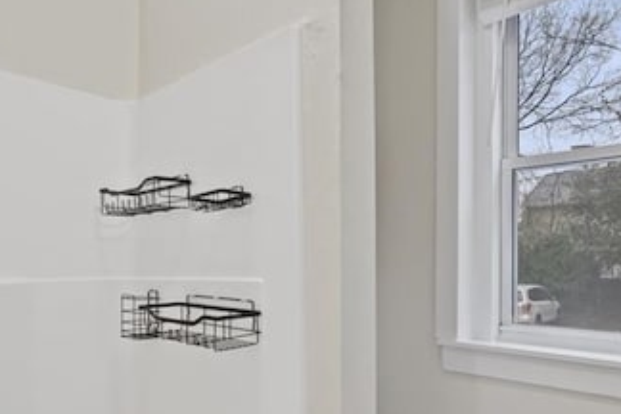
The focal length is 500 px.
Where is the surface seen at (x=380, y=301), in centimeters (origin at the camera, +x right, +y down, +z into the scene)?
(28, 39, 199)

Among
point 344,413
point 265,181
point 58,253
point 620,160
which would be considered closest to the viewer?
point 344,413

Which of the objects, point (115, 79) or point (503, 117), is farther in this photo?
point (503, 117)

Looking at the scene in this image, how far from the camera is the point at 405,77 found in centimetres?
199

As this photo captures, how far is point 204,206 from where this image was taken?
1133mm

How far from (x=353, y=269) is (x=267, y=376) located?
0.29 m

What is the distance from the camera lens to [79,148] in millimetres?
1323

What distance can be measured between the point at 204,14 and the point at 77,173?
20.6 inches

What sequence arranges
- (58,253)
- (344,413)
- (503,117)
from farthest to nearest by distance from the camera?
(503,117), (58,253), (344,413)

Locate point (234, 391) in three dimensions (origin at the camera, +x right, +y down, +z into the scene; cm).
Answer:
(-17, 41, 103)

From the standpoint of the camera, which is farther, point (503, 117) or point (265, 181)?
point (503, 117)

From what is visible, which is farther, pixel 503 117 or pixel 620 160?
pixel 503 117

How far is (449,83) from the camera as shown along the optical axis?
1.84m

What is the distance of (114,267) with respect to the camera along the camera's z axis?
4.41 ft

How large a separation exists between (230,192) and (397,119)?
3.66ft

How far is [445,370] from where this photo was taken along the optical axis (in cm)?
175

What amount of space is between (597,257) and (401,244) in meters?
0.67

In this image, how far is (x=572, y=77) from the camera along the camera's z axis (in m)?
1.58

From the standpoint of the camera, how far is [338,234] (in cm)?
89

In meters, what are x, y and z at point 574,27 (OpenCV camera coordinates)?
(0.79, -0.53, 1.61)

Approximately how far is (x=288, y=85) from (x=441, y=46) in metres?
1.07

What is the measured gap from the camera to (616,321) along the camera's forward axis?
4.72 ft

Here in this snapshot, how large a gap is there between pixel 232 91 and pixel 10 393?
2.85ft
